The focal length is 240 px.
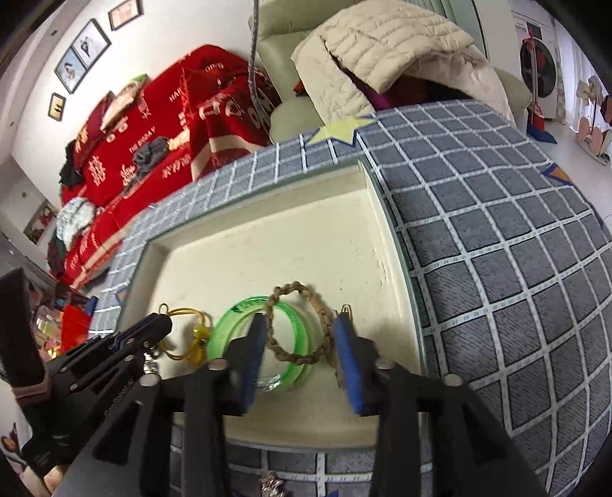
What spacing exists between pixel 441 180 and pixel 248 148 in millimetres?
767

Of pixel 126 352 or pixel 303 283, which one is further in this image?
pixel 303 283

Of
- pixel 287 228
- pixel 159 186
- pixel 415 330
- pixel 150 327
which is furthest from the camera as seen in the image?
pixel 159 186

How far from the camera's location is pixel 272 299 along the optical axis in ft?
0.534

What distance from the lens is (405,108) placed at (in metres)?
0.284

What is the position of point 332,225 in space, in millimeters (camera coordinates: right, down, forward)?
(29, -32, 205)

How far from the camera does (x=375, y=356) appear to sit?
3.31 inches

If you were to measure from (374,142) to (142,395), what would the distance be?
314mm

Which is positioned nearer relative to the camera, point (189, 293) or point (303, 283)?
point (303, 283)

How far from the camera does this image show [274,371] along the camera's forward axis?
0.148m

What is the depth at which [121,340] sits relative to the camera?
0.453 ft

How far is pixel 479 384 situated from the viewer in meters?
0.093

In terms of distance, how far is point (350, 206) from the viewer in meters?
0.209

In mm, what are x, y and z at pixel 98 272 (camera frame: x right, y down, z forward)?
(-1661, 92, 1417)

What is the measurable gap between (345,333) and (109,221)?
5.336ft

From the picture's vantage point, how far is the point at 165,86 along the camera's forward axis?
1018 mm

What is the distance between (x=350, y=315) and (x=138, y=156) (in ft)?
4.997
